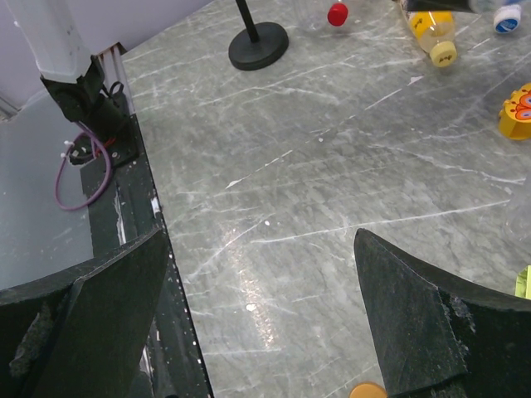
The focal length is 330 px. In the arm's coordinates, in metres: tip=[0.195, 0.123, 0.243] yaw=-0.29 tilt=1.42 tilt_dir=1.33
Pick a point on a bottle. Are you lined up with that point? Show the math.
Bottle: pixel (432, 28)
Spot straight below the gripper: (332, 324)
Gap right in the image ~ 0.176 m
Gap up in the image ~ 0.367 m
Image right, in the arm's axes = (cos(yaw), sin(yaw)) = (cos(-0.29), sin(-0.29)) = (0.958, -0.286)
Image up, in the arm's axes = (-sin(yaw), cos(yaw)) = (0.286, 0.958)
Move = gap right * image right + gap up * image up = 0.176 * (0.958, -0.286) + 0.367 * (0.286, 0.958) = (0.274, 0.301) m
Goal = tip + move = (0.195, 0.123) + (0.274, 0.301) = (0.469, 0.424) m
Length of the move = sqrt(0.274**2 + 0.301**2) = 0.407 m
Lined up (within 0.02 m)? 0.407 >= 0.02, so no
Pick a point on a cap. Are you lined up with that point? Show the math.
Cap: pixel (443, 54)
Spot straight below the gripper: (332, 324)
Gap right in the image ~ 0.182 m
Gap up in the image ~ 0.325 m
Image right, in the arm's axes = (cos(yaw), sin(yaw)) = (cos(-0.29), sin(-0.29)) = (0.958, -0.286)
Image up, in the arm's axes = (-sin(yaw), cos(yaw)) = (0.286, 0.958)
Move = gap right * image right + gap up * image up = 0.182 * (0.958, -0.286) + 0.325 * (0.286, 0.958) = (0.267, 0.259) m
Goal = tip + move = (0.195, 0.123) + (0.267, 0.259) = (0.462, 0.382) m
Length of the move = sqrt(0.267**2 + 0.259**2) = 0.372 m
Lined up (within 0.02 m)? 0.372 >= 0.02, so no
